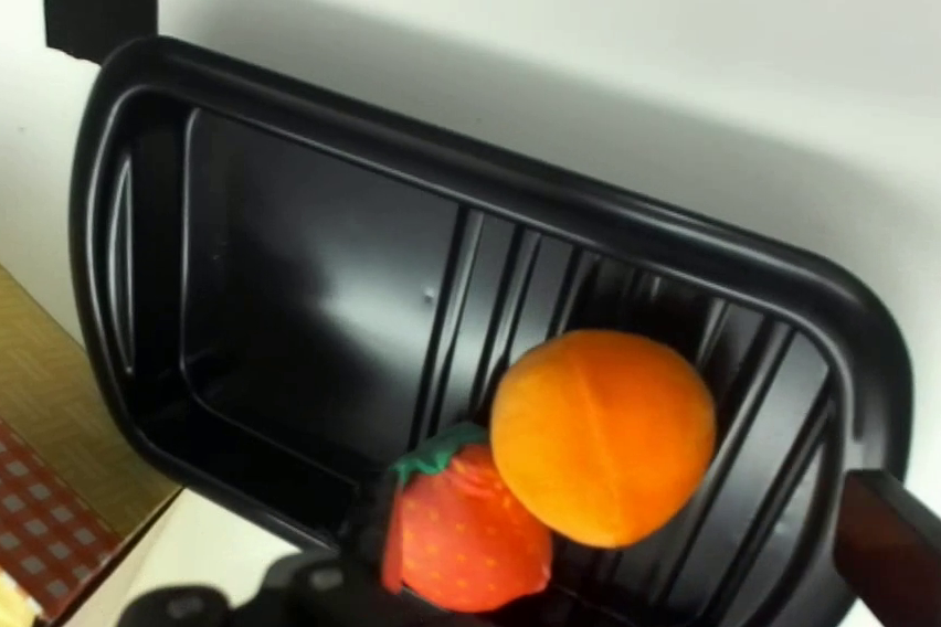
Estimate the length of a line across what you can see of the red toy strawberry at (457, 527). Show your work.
Real size ≈ 4.9 cm
Endpoints: (410, 455), (506, 602)
Apparent size = √((506 - 410)² + (602 - 455)²) = 176 px
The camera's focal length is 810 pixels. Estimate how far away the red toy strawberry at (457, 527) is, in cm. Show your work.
Depth = focal length × real size / apparent size = 810 × 4.9 / 176 = 22.6 cm
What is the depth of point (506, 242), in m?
0.227
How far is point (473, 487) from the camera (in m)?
0.219
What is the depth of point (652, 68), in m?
0.190
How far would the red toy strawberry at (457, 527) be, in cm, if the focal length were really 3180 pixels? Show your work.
Depth = focal length × real size / apparent size = 3180 × 4.9 / 176 = 88.5 cm
